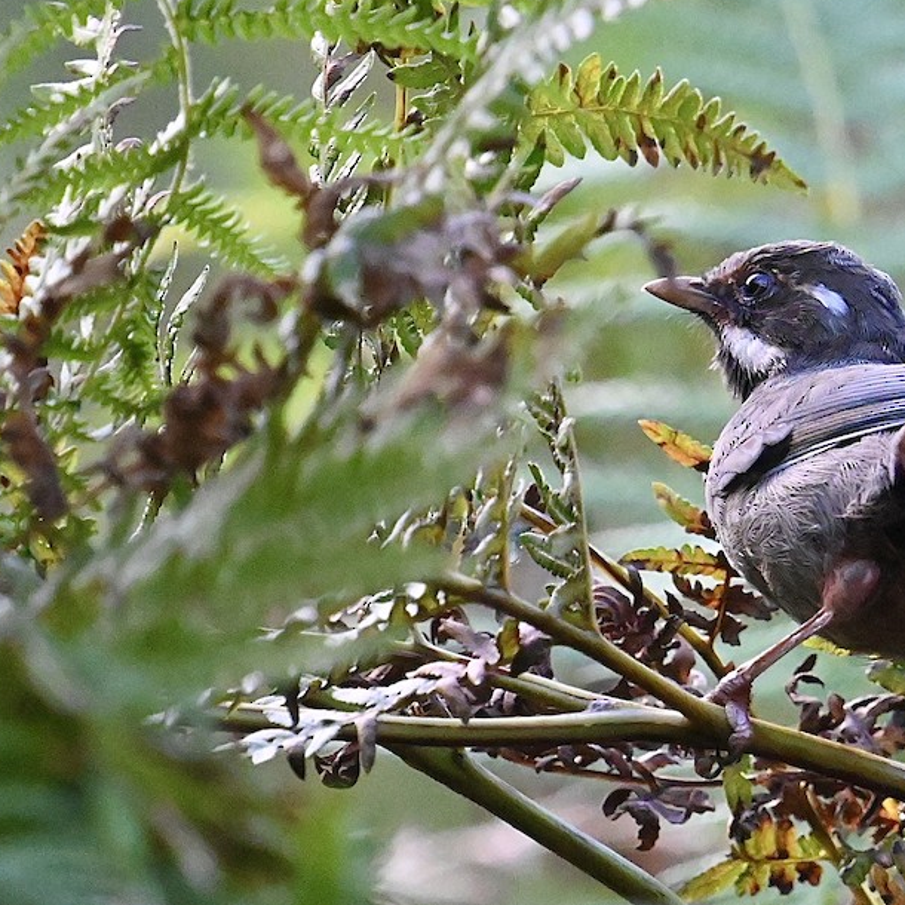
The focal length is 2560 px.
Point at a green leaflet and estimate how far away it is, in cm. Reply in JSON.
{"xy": [641, 123], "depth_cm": 36.9}
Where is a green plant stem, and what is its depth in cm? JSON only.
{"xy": [545, 830], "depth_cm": 35.8}
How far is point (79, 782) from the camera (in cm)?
25.4
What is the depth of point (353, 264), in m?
0.282
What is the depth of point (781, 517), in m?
0.550
